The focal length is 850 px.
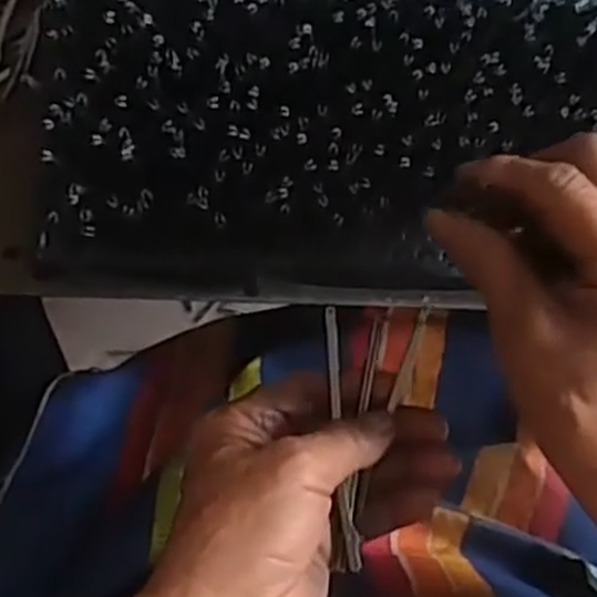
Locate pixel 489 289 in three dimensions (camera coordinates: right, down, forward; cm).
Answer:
(6.8, -0.3, 30.3)

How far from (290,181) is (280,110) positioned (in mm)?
28

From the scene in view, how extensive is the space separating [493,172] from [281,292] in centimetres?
18.1

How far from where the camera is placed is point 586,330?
0.919ft

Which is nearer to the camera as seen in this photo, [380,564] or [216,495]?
[216,495]

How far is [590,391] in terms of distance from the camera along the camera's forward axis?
286 millimetres

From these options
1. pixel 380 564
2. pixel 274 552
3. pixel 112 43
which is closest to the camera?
pixel 274 552

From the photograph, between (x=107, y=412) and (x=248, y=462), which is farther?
(x=107, y=412)

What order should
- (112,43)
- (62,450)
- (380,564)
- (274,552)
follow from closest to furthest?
(274,552)
(112,43)
(380,564)
(62,450)

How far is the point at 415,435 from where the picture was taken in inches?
13.80

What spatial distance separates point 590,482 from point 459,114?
0.496 feet

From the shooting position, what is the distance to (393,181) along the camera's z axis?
34.0 centimetres

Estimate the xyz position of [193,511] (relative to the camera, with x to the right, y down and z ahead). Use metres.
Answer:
(-0.036, 0.073, 0.298)

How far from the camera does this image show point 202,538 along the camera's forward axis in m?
0.289

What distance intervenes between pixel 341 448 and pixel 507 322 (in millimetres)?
78

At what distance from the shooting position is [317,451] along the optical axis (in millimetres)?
312

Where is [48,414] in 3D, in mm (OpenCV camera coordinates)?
(-138, 64, 482)

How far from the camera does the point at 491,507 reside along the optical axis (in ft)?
1.486

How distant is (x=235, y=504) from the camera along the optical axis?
0.964ft

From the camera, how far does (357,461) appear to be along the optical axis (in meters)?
0.324

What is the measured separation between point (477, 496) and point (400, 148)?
210 mm

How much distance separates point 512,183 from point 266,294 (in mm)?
185

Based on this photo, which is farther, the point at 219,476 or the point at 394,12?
the point at 394,12
